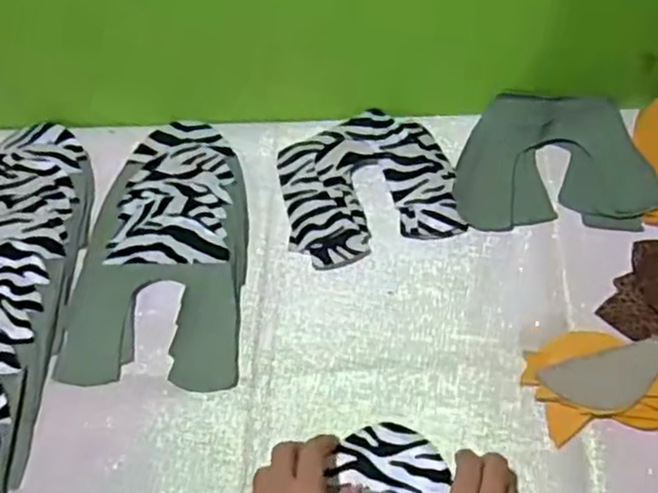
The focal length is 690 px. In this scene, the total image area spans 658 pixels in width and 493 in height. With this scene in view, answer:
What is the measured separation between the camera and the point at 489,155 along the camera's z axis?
65.7 cm

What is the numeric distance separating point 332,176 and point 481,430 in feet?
0.896

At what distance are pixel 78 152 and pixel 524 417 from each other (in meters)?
0.520

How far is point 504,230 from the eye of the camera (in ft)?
2.066

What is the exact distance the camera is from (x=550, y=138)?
65.9cm

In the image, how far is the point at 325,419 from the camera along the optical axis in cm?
57.5

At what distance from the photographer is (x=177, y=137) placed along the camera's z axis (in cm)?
73.4

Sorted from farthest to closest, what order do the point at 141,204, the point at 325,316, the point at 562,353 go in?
the point at 141,204 > the point at 325,316 > the point at 562,353

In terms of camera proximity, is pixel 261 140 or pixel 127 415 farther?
pixel 261 140

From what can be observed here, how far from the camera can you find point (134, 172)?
0.718 metres

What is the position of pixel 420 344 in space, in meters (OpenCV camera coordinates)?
(0.080, 0.083, 0.595)

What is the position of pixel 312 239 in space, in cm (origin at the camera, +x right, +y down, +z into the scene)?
(-1.4, -0.8, 64.6)

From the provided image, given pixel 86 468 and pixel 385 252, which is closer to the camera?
pixel 86 468

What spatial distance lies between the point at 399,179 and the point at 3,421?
0.401 metres

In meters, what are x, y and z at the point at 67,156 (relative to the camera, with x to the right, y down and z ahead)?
(-0.275, -0.097, 0.743)

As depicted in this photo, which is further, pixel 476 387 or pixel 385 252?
pixel 385 252

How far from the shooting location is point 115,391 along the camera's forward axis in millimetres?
610

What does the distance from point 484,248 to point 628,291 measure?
12.7cm

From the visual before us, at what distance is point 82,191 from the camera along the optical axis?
28.23 inches

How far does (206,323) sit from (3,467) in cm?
19.0

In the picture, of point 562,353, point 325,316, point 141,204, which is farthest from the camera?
point 141,204

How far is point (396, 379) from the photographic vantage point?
58.3cm

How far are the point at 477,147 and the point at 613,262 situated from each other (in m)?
0.166
